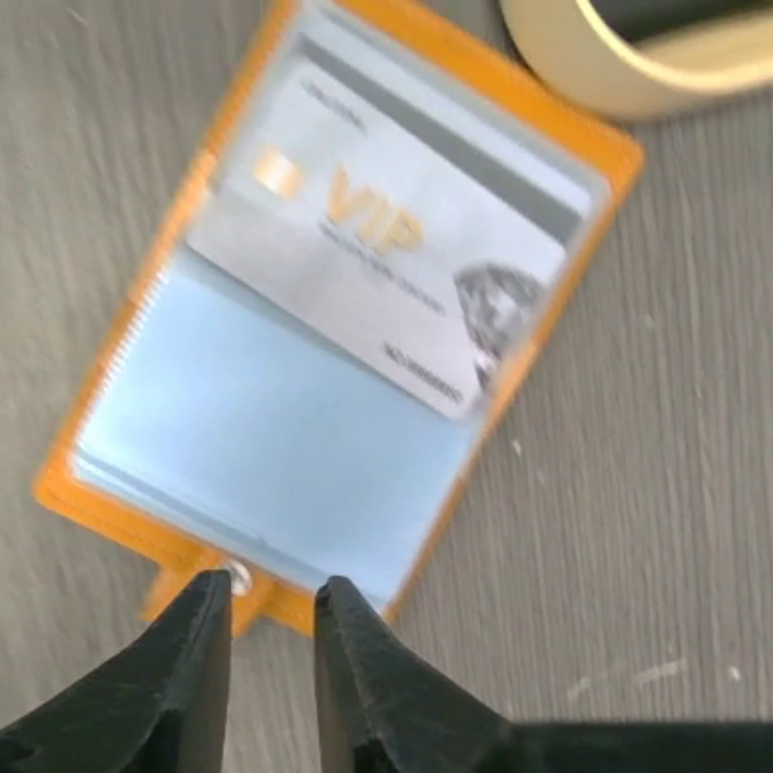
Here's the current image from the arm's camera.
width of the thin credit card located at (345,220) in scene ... 5.3 centimetres
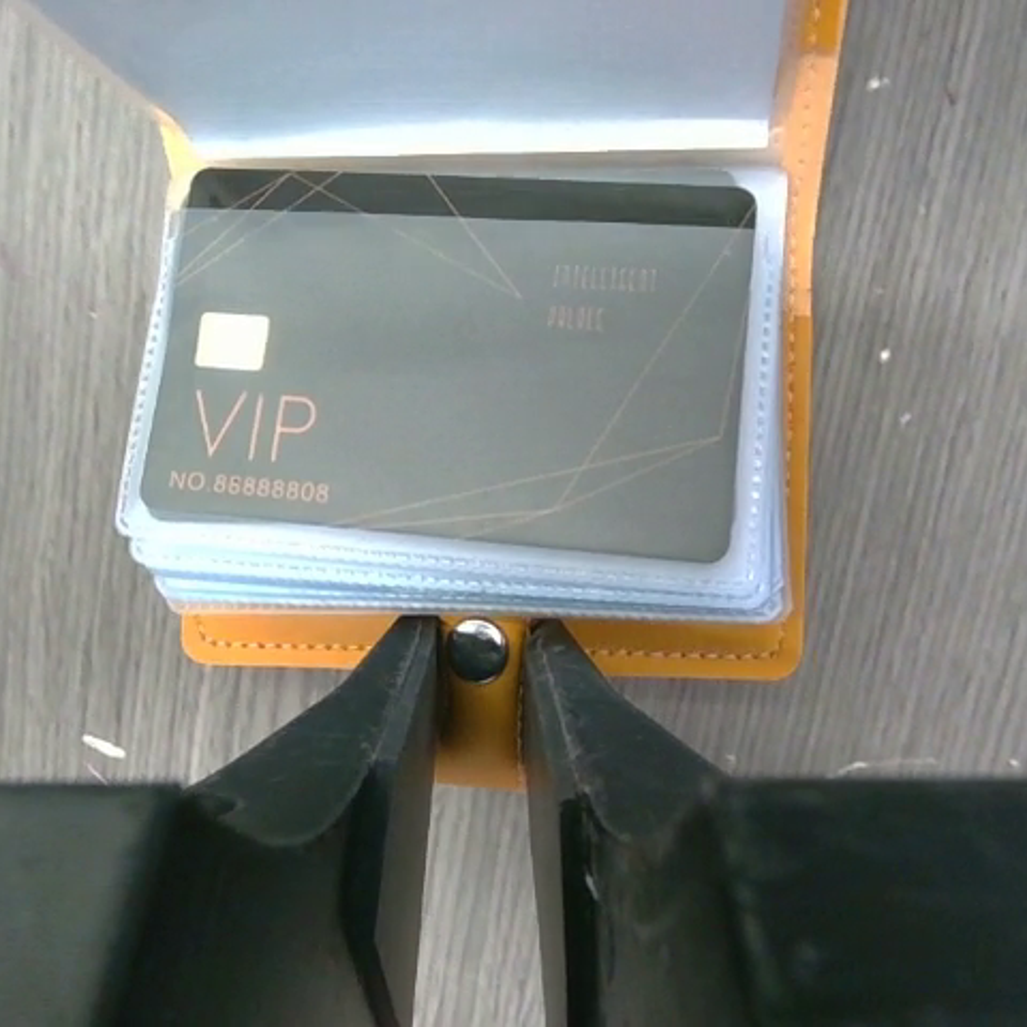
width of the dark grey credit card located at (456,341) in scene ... 5.2 centimetres
